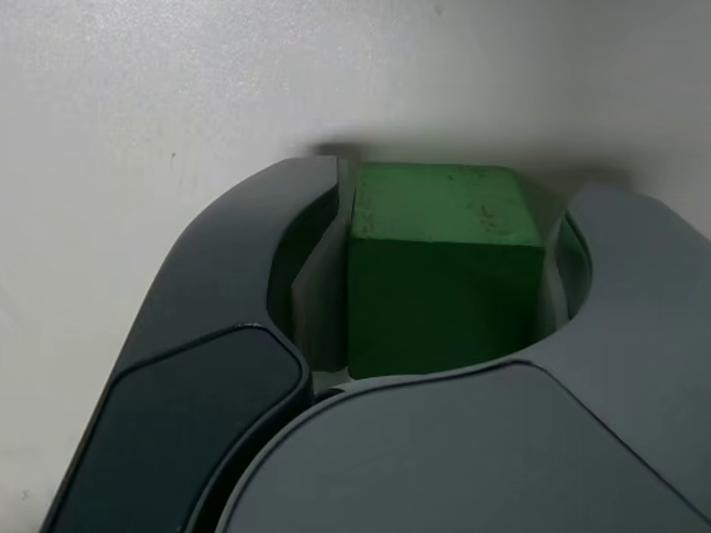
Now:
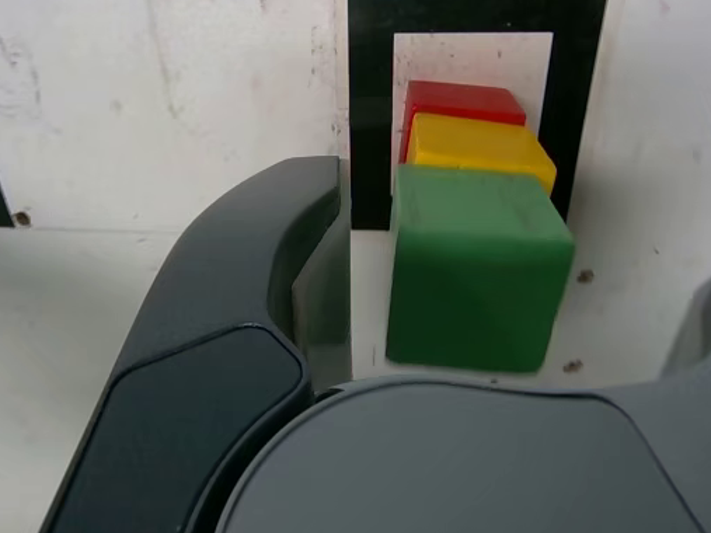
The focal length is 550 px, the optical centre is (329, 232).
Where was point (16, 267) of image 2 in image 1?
out of view
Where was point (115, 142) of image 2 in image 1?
out of view
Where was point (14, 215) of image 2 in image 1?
out of view
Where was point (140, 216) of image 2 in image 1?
out of view
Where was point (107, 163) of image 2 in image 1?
out of view
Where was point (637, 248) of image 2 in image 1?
out of view
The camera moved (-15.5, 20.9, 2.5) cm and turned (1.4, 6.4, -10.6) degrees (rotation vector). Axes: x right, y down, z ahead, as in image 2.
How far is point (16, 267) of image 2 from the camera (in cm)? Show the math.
Match in image 1: out of view, so can't triangulate
Depth by eye ≈ 28.6 cm
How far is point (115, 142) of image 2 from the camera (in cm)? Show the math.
Match in image 1: out of view, so can't triangulate
Depth by eye ≈ 24.7 cm
